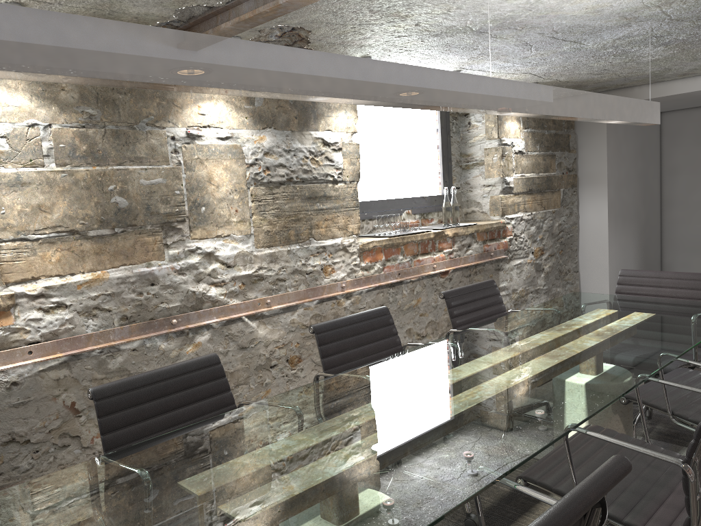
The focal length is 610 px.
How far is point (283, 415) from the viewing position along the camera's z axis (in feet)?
6.19

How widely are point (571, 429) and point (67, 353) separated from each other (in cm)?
200

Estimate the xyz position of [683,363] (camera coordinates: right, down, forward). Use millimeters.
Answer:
(1597, 481, 2911)

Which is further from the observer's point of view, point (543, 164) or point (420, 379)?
point (543, 164)

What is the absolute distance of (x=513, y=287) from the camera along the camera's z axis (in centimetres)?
507

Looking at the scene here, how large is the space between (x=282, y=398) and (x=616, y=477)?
117 cm

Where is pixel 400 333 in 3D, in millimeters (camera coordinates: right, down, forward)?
(336, 476, 4115)

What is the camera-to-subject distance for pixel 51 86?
2517mm

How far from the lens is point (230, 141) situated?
3.13m

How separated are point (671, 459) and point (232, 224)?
7.44ft

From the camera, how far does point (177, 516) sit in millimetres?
1319

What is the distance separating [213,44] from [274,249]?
2.08m

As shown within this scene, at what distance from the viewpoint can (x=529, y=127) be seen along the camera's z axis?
519cm

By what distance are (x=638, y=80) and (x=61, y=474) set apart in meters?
5.14

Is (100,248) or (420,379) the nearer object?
(420,379)

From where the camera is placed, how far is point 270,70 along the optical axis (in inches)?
56.1

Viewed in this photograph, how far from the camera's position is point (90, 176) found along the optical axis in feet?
8.64

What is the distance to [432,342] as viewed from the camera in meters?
2.66

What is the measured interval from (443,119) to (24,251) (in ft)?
11.2

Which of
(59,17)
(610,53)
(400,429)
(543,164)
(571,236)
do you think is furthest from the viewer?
(571,236)

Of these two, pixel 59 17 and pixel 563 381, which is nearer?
pixel 59 17

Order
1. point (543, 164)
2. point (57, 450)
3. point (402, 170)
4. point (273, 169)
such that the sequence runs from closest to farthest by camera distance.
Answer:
point (57, 450) < point (273, 169) < point (402, 170) < point (543, 164)

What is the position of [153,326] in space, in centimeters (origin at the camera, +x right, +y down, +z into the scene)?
(-92, 30, 284)
